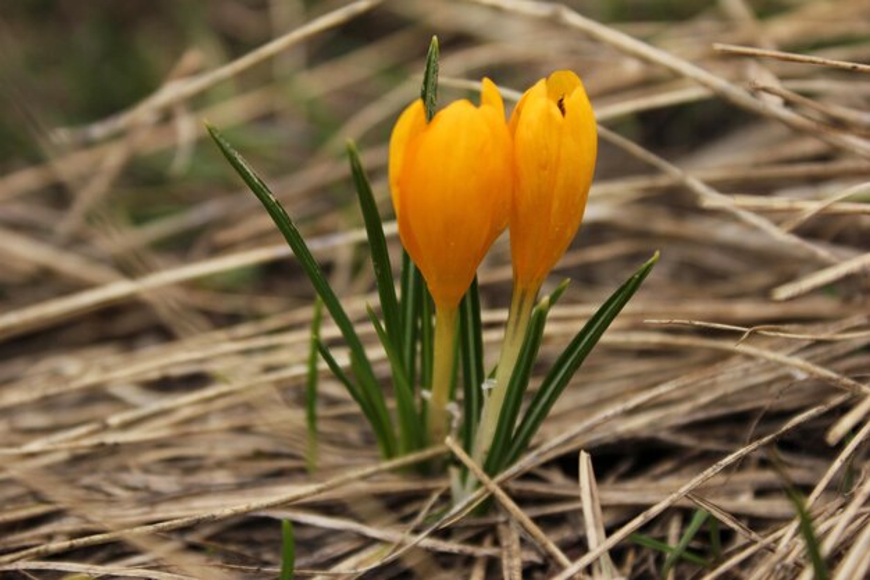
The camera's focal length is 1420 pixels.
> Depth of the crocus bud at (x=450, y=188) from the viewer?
24.5 centimetres
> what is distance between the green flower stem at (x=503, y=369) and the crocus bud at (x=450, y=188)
4.9 centimetres
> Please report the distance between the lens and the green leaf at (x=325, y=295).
27.6 centimetres
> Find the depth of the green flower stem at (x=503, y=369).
27.9 centimetres
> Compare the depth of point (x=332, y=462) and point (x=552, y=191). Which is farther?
point (x=332, y=462)
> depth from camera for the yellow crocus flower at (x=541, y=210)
25.4 centimetres
